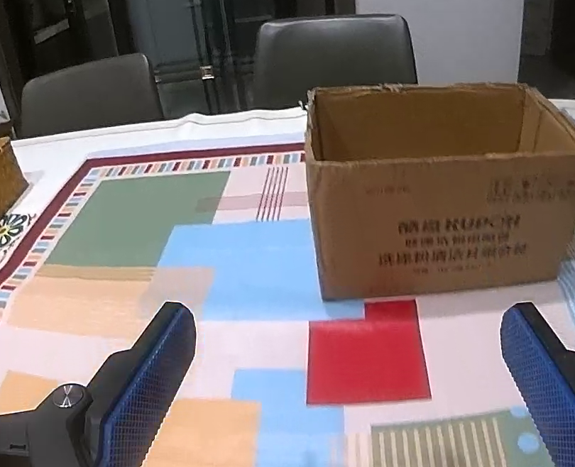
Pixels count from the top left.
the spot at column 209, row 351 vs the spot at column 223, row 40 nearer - the spot at column 209, row 351
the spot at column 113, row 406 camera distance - 7.7 cm
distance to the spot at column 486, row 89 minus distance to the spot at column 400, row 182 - 8.4 cm
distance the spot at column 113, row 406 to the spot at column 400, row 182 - 26.7 cm
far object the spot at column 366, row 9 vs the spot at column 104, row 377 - the spot at column 366, row 9
